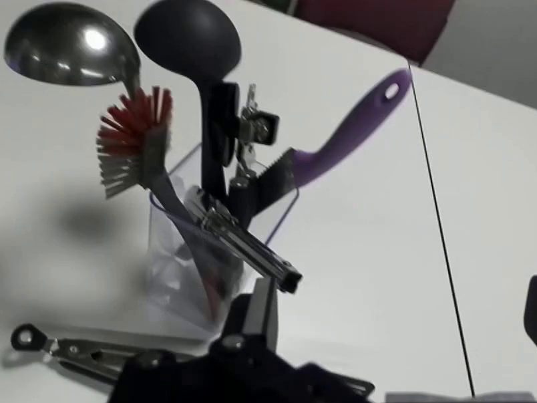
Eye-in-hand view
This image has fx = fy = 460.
Question: Which half, bottom or top, does the dark handle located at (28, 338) occupy after the frame is given a three-quarter turn clockwise?
Answer: bottom

Question: From the point of view of a person staring straight into this camera, is the dark handle toward their left or right?
Answer: right

